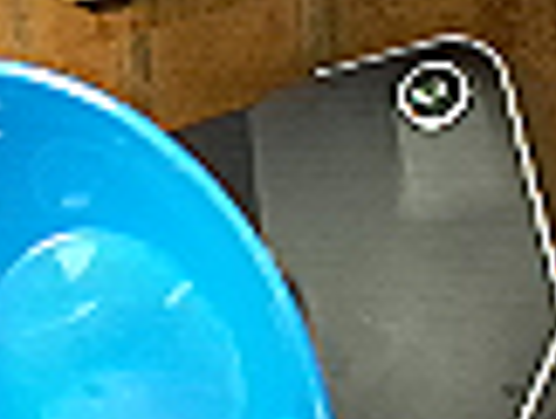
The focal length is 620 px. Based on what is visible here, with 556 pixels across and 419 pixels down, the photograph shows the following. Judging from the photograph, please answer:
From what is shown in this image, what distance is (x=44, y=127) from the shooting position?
0.506 feet

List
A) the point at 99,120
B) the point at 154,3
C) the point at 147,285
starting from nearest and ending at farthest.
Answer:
the point at 99,120 < the point at 147,285 < the point at 154,3

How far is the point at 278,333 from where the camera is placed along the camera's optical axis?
14.0 centimetres

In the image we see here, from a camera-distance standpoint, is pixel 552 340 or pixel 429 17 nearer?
pixel 552 340

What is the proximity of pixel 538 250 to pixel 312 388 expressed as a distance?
1.235 feet

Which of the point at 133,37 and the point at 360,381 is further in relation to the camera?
the point at 133,37

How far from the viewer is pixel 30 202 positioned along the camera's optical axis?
0.572 feet

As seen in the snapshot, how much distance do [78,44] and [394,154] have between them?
2.472 ft

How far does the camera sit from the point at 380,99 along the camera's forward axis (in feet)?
1.743

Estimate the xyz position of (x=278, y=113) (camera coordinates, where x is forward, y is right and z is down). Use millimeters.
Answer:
(575, -1, -89)

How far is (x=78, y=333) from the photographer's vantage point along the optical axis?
0.182 m

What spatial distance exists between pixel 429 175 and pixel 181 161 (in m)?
0.388

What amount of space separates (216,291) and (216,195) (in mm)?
37

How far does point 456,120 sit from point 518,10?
343mm

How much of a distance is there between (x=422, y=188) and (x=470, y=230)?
4.8 cm

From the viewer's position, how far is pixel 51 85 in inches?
5.57

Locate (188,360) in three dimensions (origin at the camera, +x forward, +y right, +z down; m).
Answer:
(0.175, -0.025, 0.043)

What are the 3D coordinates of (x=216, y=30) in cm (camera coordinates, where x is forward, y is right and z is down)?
(94.5, -9.6, -27.7)

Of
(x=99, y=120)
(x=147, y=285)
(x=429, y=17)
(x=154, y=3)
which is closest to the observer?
(x=99, y=120)

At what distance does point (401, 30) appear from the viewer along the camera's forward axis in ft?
2.700

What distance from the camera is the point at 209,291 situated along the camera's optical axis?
17.0cm

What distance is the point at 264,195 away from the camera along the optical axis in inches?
22.29

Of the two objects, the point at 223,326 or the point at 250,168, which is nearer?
the point at 223,326
